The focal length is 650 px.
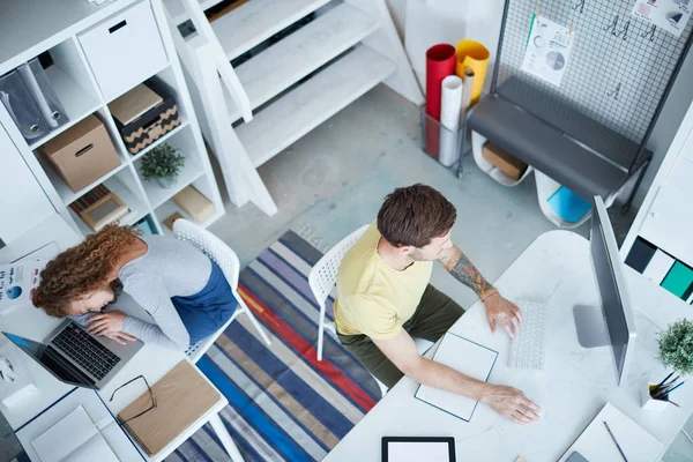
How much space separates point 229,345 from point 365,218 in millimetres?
946

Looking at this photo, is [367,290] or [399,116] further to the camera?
[399,116]

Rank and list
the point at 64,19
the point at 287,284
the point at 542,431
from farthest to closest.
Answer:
the point at 287,284, the point at 64,19, the point at 542,431

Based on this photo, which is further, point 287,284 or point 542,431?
point 287,284

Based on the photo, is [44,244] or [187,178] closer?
[44,244]

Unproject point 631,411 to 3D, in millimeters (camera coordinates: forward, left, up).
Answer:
(1912, -837, -532)

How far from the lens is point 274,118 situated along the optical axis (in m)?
3.44

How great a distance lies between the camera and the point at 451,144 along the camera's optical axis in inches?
134

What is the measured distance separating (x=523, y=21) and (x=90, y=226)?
2210mm

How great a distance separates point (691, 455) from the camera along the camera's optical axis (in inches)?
98.8

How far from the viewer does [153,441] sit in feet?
6.43

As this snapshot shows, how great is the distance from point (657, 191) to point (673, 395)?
985mm

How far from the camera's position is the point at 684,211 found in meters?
2.60

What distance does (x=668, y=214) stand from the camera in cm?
266

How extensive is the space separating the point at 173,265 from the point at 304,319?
3.18 feet

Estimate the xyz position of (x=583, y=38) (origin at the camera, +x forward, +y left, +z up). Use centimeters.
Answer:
(284, -104, 84)

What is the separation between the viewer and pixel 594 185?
9.36ft

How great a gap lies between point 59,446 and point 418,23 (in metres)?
2.67

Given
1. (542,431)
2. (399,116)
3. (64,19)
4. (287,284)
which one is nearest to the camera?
(542,431)

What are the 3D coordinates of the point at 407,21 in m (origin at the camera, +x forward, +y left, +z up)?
(3.58, -0.33, 1.16)

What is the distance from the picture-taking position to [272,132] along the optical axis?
3.37 meters

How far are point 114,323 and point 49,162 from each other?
968 mm

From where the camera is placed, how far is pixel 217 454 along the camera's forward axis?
105 inches
